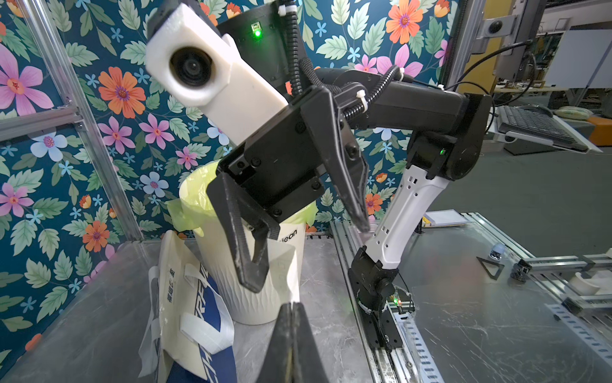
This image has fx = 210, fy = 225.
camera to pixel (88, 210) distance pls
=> Roughly 60.9 cm from the viewpoint.
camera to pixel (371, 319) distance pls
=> Roughly 50.4 cm from the viewpoint.
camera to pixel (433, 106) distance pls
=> Roughly 29.8 cm from the viewpoint.
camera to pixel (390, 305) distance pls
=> Roughly 54.7 cm from the viewpoint.
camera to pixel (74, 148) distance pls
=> Roughly 57.5 cm from the viewpoint.
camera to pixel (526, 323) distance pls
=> Roughly 50.0 cm from the viewpoint.
